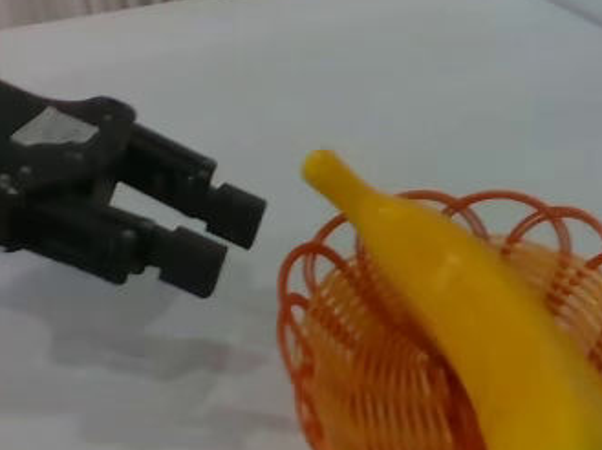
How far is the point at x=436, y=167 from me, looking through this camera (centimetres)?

Close to 50 cm.

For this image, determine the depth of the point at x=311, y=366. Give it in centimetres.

I'd estimate 33 cm.

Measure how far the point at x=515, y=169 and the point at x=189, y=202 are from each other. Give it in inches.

approx 7 in

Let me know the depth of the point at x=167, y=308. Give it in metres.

Approximately 0.41 m.

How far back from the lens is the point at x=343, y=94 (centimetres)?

57 cm from the camera.

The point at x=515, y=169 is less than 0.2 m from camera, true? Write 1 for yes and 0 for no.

0

